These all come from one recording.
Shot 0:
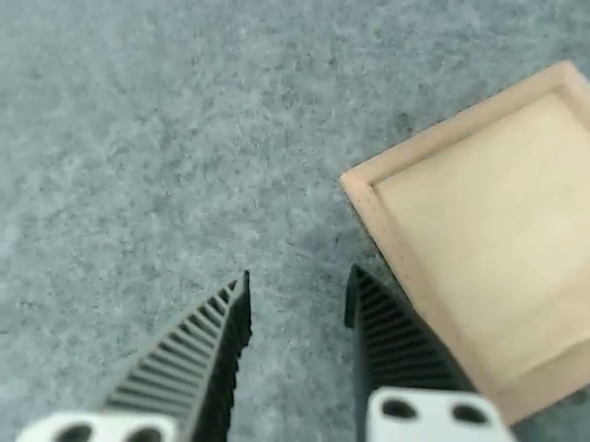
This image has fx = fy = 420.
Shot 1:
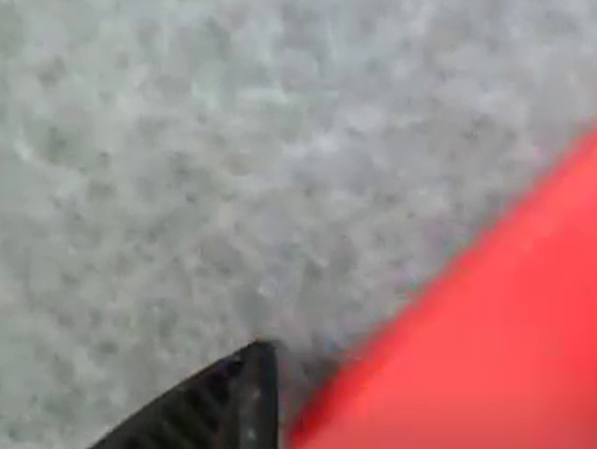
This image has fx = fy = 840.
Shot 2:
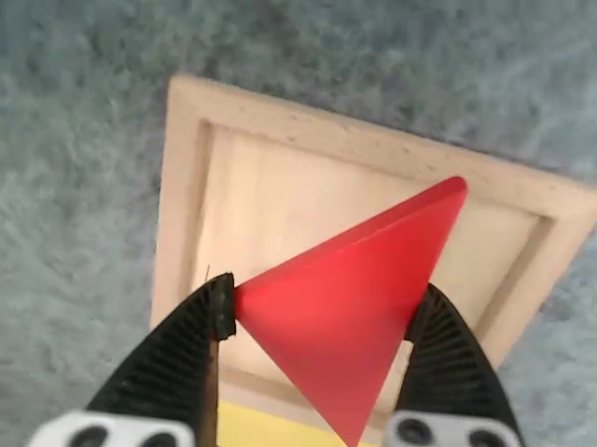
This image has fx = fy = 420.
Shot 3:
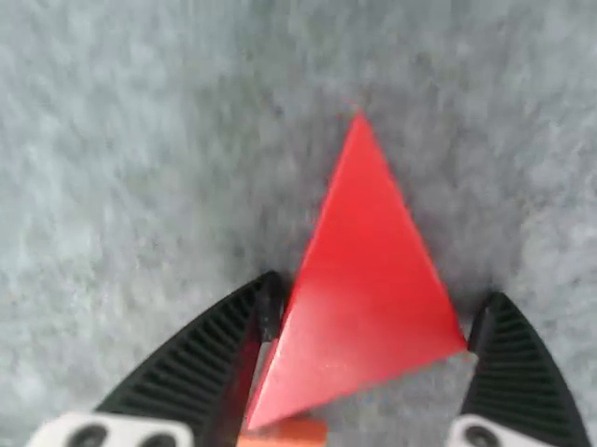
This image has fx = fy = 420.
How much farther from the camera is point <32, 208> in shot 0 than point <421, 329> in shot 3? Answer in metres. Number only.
0.107
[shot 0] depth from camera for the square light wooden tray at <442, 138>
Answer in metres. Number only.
0.193
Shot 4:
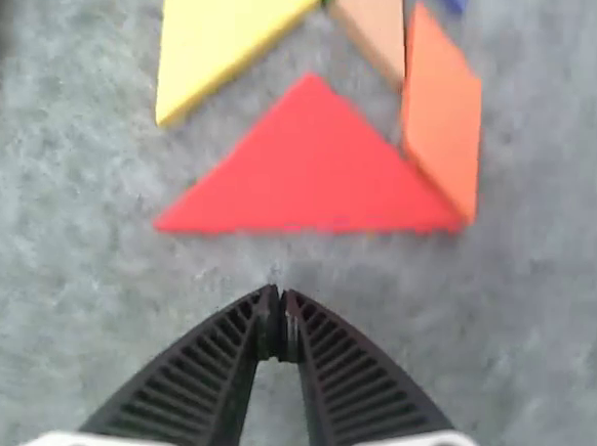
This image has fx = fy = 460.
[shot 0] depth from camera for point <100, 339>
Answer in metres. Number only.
0.191
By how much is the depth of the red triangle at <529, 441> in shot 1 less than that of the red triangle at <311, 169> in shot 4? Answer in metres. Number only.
0.025
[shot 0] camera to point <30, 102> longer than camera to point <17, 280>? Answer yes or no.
Yes
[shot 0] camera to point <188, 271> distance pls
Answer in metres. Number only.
0.195
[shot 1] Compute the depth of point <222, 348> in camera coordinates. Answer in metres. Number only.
0.123
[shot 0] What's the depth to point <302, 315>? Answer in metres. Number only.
0.184
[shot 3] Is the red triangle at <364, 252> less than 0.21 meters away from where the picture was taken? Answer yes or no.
Yes
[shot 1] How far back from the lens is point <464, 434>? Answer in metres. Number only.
0.115
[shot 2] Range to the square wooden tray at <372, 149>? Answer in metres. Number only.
0.117
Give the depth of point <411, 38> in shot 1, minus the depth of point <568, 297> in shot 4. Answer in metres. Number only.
-0.052
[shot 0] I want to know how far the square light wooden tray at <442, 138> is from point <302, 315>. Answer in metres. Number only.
0.103
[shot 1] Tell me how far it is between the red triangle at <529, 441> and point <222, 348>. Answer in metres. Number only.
0.046
